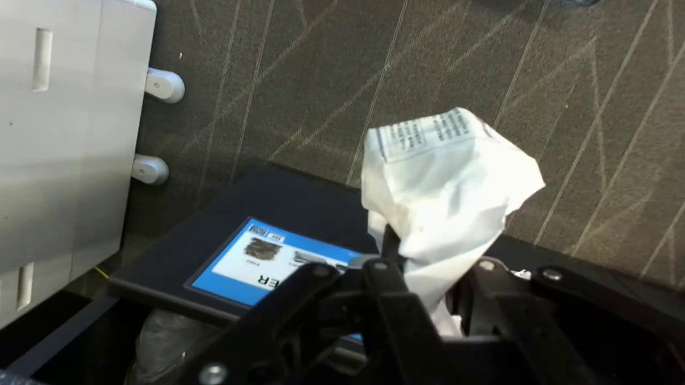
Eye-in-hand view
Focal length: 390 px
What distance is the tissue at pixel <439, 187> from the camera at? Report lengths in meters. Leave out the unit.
0.128
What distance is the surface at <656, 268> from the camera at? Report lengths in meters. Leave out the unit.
1.056
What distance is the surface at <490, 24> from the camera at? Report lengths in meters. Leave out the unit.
0.939
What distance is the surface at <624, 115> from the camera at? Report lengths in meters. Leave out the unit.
0.959
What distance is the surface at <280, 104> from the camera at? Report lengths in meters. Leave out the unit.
1.054
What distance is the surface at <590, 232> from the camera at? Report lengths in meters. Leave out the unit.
1.047
